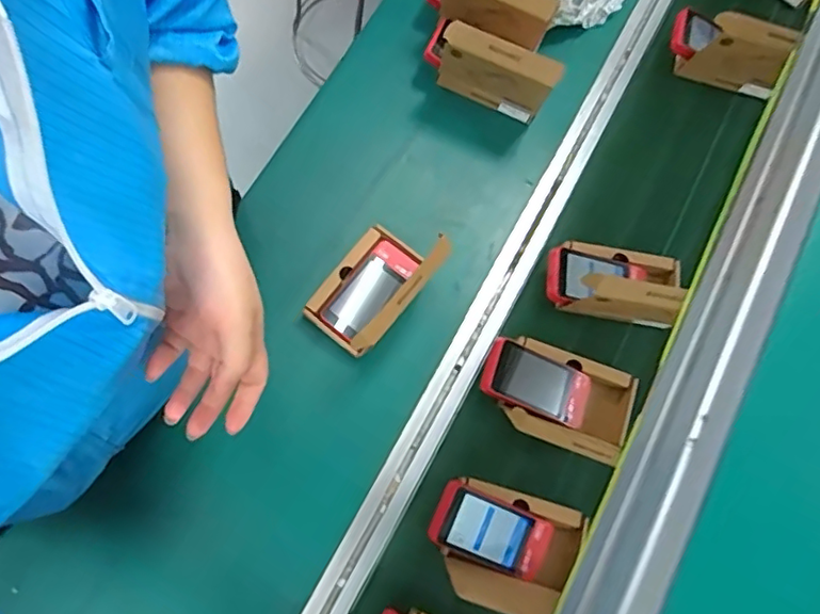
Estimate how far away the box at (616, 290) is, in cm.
66.7
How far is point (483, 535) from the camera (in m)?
0.600
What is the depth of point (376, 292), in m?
0.602
